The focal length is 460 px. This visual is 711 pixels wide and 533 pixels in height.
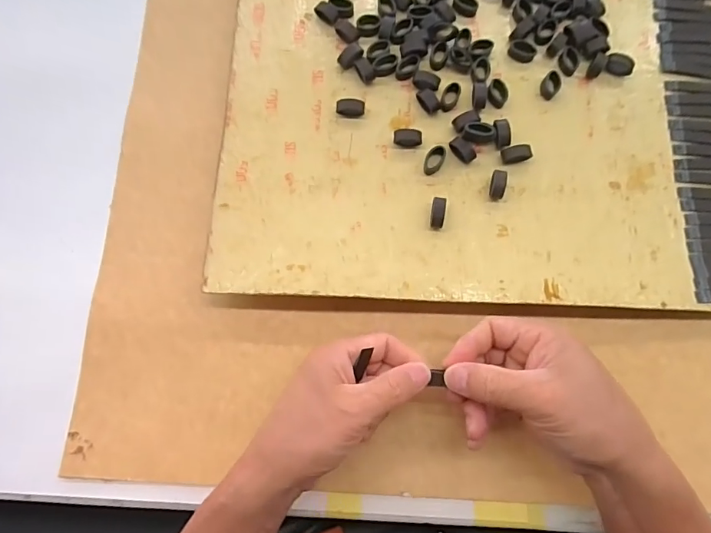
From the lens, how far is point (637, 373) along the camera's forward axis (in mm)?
336

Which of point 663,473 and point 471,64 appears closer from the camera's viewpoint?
point 663,473

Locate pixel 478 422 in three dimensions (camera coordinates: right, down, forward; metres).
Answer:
(0.075, 0.095, 0.279)

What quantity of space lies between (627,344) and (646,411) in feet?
0.158

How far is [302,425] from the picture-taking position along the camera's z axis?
0.853ft

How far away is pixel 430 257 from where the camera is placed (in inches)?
13.25

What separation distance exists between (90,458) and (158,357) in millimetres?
82

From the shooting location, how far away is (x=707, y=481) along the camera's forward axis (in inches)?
12.32

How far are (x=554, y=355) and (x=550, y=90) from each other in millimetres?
219

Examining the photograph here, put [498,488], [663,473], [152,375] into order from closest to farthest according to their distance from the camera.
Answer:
[663,473] → [498,488] → [152,375]

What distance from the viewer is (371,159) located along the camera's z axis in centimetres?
36.0

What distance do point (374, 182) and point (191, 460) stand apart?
9.64 inches

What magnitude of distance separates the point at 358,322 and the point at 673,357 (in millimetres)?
233

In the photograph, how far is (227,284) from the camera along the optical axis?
32.8 cm

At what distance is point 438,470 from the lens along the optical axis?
32.3 cm

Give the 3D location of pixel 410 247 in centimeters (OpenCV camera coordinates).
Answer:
(4.1, -1.4, 33.9)

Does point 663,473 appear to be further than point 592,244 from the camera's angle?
No

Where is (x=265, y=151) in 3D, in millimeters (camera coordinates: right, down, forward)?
(-71, -91, 362)

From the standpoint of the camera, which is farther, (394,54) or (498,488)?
(394,54)

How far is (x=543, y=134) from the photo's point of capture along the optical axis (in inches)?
14.18

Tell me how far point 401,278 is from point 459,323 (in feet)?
0.194

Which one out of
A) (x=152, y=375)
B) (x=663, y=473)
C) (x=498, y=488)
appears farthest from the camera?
(x=152, y=375)

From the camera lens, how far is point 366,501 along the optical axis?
319 millimetres
